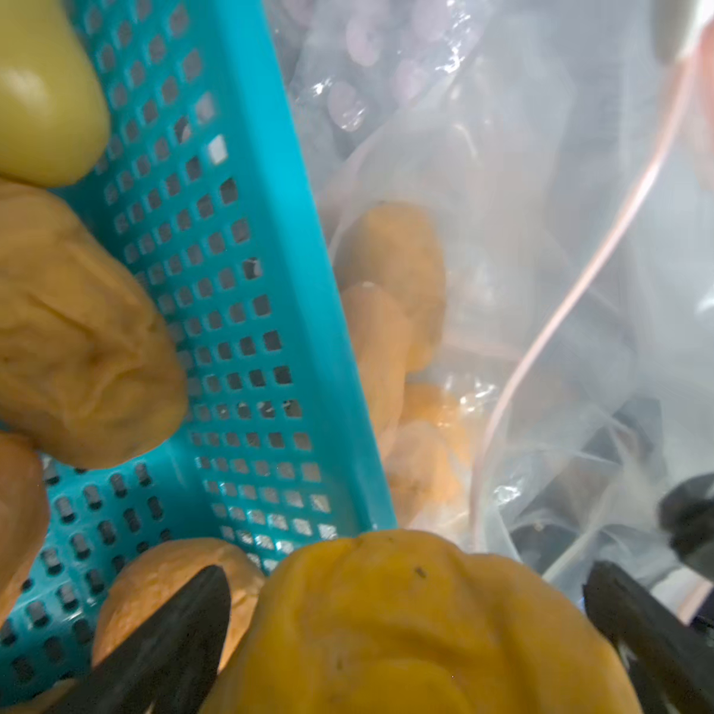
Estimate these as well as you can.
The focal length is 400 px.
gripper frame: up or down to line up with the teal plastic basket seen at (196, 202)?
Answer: Up.
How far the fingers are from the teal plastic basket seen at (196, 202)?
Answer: 12.0 centimetres.
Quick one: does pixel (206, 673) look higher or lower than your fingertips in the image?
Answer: Lower.
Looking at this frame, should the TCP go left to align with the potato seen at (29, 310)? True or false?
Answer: True.
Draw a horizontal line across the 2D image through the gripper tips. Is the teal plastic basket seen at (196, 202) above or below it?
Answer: Above.
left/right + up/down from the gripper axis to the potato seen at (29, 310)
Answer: Left: 10.0 centimetres; up: 5.1 centimetres.
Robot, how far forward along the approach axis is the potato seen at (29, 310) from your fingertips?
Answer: 3.8 centimetres.
